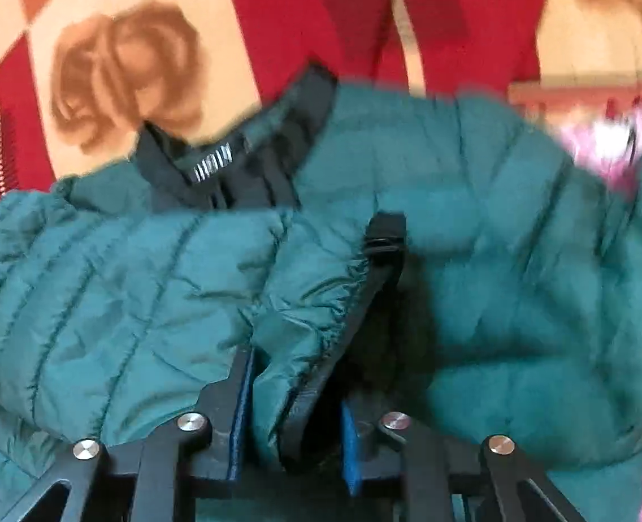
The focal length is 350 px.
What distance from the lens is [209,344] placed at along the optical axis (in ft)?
0.400

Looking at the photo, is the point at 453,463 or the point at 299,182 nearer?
the point at 453,463

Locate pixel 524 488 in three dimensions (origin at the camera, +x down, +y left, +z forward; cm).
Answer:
(5.0, -4.8, 5.6)

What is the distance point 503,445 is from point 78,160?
0.402m

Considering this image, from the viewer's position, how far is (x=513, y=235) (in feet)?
0.510

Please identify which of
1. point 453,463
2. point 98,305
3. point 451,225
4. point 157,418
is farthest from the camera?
point 451,225

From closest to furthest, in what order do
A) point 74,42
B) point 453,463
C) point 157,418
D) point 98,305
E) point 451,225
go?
point 453,463, point 157,418, point 98,305, point 451,225, point 74,42

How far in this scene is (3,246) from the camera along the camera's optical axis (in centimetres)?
17.1

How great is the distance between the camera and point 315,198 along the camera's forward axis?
20.4 cm

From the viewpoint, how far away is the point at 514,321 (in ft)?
0.430

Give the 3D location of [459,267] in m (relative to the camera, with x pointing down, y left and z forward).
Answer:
(0.003, -0.066, 0.156)

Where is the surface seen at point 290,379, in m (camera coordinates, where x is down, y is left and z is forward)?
(0.032, 0.008, 0.091)

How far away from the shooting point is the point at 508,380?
11.8 cm

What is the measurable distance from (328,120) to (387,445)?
197 millimetres

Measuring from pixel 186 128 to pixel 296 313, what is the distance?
0.745 feet

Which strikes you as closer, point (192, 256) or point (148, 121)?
point (192, 256)

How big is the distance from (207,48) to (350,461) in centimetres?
29.3

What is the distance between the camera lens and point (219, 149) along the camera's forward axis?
0.779 ft

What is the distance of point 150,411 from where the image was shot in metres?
0.108

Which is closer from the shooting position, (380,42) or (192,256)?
(192,256)

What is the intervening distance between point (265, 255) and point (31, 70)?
0.402 metres

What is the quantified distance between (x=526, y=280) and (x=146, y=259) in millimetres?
183

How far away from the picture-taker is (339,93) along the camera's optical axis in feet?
0.711
